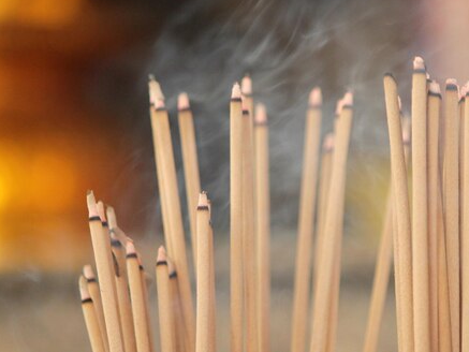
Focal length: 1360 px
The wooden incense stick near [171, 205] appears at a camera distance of 0.43 m.
